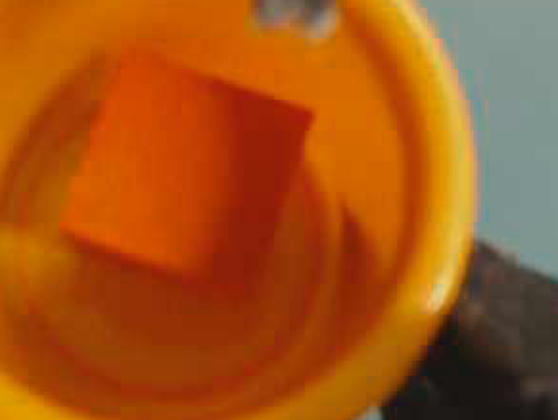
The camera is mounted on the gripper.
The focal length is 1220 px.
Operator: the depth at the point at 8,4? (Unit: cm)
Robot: about 9.5cm
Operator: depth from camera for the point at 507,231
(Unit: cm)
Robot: about 23.7cm
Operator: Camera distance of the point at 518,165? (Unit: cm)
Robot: about 24.0cm
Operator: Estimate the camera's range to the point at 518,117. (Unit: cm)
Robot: about 24.2cm
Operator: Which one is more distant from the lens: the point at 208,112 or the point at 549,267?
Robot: the point at 549,267
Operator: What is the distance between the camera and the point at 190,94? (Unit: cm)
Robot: about 10.8cm
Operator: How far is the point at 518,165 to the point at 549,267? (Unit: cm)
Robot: about 2.0cm
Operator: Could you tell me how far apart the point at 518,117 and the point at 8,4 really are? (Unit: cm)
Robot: about 16.2cm
